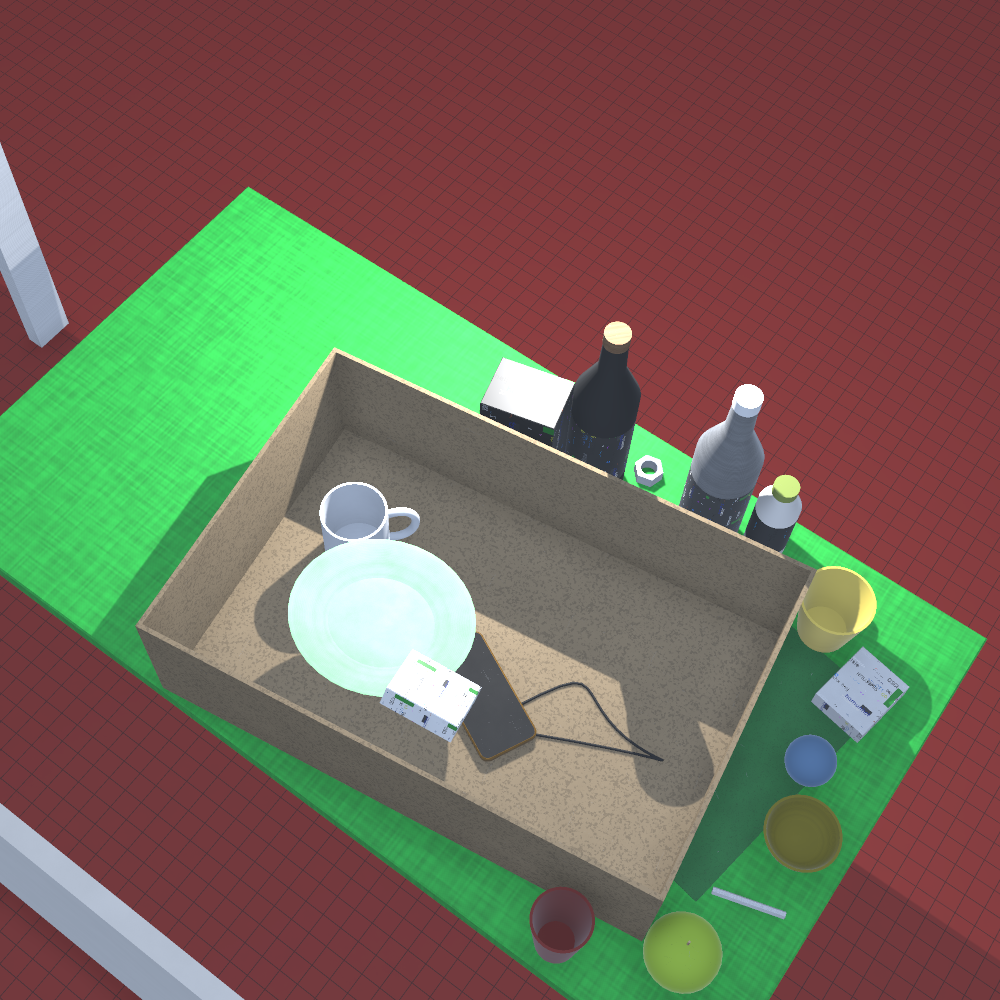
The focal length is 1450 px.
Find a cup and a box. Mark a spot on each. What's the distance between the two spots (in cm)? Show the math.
Cup: at (835, 609), depth ~ 171.2 cm
Box: at (860, 694), depth ~ 163.8 cm
Difference across the image ~ 9.1 cm
Depth difference = 171.2 - 163.8 = 7.4 cm
Straight-line distance = sqrt(difference across the image**2 + depth difference**2) = sqrt(9.1**2 + 7.4**2) = 11.7 cm
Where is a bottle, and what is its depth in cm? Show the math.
Position in the image: (605, 406)
Opposite edges: (574, 391), (638, 404)
Span in pixels = sqrt((638 - 574)**2 + (404 - 391)**2) = 65 px
Physical span ~ 7.2 cm
Distance = focal length * physical span / span in pixels = 1450 * 7.2 / 65 = 160.6 cm
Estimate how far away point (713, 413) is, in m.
2.707
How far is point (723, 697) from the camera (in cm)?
165.6
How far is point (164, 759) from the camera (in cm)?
234.5
